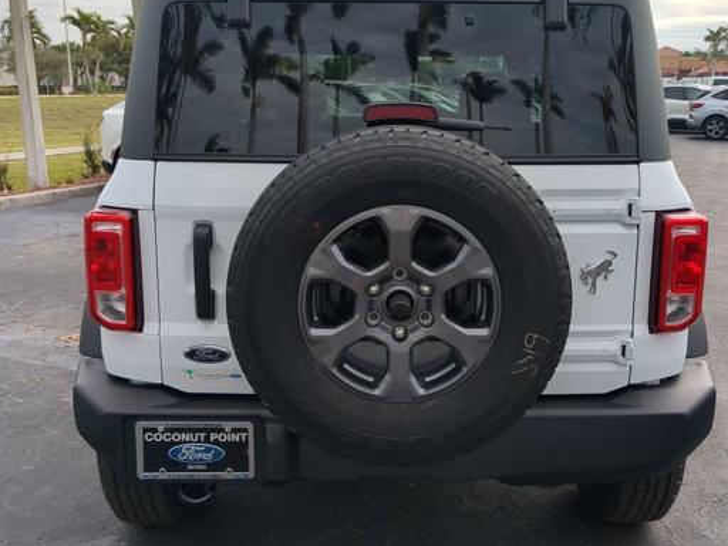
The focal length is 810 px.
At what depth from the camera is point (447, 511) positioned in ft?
10.9

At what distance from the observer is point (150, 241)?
2517 mm

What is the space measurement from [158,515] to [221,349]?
35.7 inches

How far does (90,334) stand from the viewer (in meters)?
2.76

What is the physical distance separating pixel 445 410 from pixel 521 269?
1.44 feet

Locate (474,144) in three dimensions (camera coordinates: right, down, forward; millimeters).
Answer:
(302, -353, 2201)

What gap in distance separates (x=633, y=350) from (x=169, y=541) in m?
1.88

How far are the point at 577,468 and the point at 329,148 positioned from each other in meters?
1.25

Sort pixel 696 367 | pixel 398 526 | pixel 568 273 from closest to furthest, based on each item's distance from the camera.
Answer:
pixel 568 273
pixel 696 367
pixel 398 526

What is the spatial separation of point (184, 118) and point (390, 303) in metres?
0.91

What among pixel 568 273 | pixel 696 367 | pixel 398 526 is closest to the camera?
pixel 568 273

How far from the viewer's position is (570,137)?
98.3 inches

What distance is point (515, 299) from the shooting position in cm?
217

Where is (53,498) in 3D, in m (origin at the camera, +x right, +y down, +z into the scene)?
(-1.31, 0.95, 3.49)

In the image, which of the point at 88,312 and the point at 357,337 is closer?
the point at 357,337

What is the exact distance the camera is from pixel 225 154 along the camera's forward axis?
2515 millimetres

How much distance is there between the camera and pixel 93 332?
2.75 meters

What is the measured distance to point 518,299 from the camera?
217cm

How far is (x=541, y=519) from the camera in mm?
3246

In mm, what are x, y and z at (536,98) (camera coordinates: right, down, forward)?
(546, -551, 2529)

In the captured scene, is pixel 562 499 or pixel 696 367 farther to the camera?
pixel 562 499

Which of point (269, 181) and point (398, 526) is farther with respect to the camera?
point (398, 526)

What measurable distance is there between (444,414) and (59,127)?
33.7m
